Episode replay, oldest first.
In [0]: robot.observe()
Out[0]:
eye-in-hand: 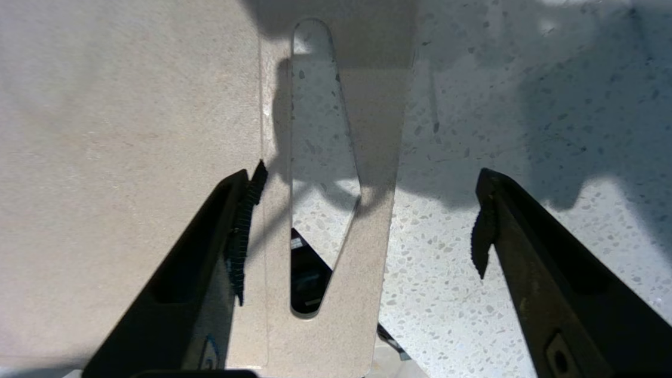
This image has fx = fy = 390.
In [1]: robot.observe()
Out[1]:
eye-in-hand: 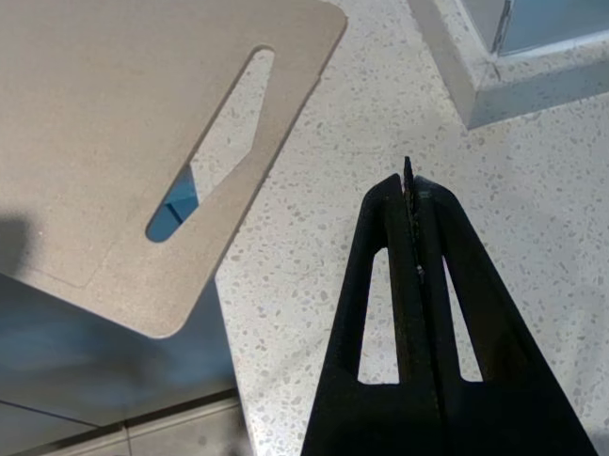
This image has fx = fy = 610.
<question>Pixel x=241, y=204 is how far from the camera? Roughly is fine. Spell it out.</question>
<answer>Thirty-six centimetres.</answer>
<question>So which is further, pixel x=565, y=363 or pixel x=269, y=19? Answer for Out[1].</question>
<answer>Pixel x=269, y=19.</answer>
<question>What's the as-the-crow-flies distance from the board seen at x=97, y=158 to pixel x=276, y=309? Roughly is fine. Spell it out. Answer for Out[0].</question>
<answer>Twelve centimetres.</answer>
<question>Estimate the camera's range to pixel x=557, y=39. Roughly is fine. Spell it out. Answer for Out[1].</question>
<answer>Thirty-four centimetres.</answer>
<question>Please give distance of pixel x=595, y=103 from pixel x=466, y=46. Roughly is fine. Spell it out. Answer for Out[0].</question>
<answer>Six centimetres.</answer>
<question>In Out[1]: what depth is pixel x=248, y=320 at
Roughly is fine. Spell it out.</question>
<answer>Thirty-three centimetres.</answer>
